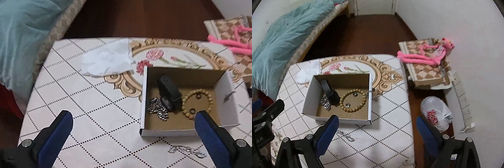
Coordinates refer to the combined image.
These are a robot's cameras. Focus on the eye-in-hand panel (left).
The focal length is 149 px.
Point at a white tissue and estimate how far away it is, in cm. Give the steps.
Position in the image: (107, 58)
Endpoints: (81, 64), (131, 54)
Size in the image = √((131 − 81)² + (64 − 54)²) = 51 px
Physical size ≈ 13.0 cm
Distance = focal length × physical size ÷ size in the image = 149 × 13.0 ÷ 51 = 38.0 cm
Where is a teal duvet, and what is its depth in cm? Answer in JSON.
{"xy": [11, 12], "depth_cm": 29.2}
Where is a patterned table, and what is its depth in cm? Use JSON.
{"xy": [93, 121], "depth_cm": 28.2}
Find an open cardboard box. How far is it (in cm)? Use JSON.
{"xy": [230, 97], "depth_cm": 24.1}
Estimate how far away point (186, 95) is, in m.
0.311
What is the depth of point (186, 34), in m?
1.094
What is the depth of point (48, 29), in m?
0.427
